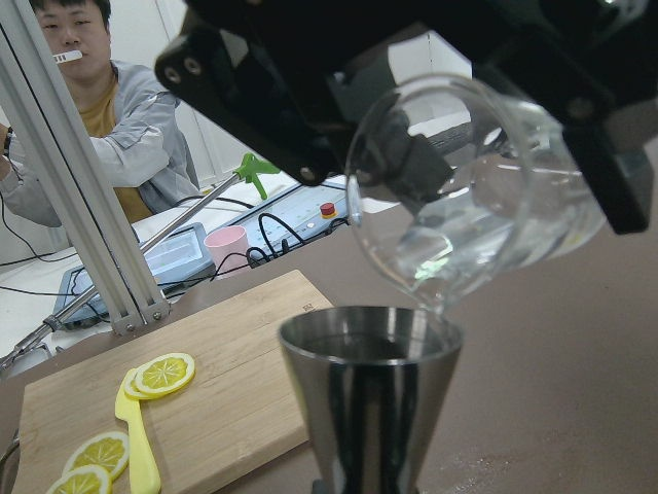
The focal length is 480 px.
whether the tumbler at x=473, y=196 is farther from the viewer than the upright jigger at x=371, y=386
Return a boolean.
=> True
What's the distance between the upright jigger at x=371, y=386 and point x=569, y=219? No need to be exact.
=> Around 0.08 m
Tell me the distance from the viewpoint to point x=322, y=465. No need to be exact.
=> Around 0.12 m
